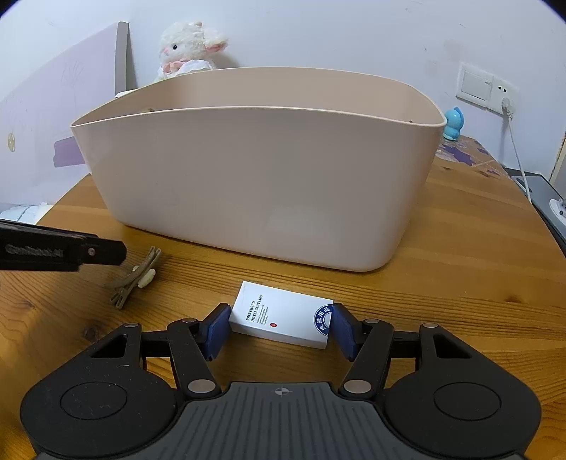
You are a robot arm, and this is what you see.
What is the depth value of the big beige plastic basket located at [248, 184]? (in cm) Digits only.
14.4
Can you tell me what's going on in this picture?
A black gripper is positioned around a small white box on a wooden table, with a large beige bin behind it and a plush toy in the background.
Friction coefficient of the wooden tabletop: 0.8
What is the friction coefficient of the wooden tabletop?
The wooden tabletop's friction coefficient is 0.8.
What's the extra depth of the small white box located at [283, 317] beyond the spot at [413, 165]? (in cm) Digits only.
2.4
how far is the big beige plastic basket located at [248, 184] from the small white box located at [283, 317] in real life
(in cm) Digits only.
7.6
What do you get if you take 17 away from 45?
You get 28.
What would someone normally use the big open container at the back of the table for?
It is normally used for holding and storing things.
